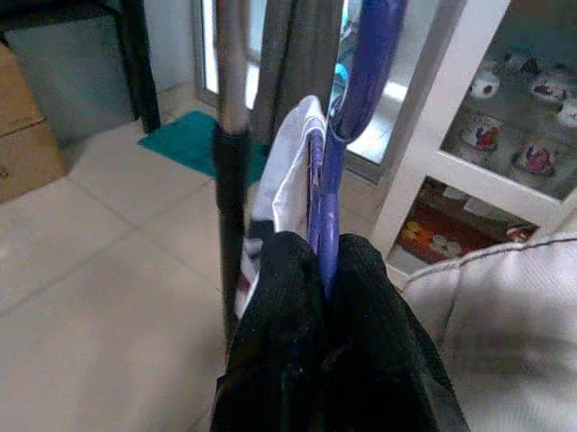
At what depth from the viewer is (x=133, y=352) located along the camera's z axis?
2.760 feet

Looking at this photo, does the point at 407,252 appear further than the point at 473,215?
Yes

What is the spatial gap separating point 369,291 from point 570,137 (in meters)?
0.751

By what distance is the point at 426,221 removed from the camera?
988 millimetres

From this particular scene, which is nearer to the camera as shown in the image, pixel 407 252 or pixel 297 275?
pixel 297 275

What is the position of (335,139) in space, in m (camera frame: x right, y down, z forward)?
(0.010, -0.015, 0.074)

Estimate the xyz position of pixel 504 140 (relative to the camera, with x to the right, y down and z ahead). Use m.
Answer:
(0.418, -0.139, 0.702)

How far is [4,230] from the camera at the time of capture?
1031 millimetres

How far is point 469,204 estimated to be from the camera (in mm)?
796

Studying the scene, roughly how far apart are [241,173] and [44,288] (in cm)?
89.3

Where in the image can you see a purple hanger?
(347, 108)

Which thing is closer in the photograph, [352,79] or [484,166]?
[352,79]

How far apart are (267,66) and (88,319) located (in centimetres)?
84.7

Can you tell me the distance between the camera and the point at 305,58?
1011 millimetres

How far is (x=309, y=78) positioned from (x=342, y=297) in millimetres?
1048

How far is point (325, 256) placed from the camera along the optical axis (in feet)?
0.255

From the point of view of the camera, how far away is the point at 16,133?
1039 mm

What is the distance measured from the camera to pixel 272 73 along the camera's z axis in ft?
3.610
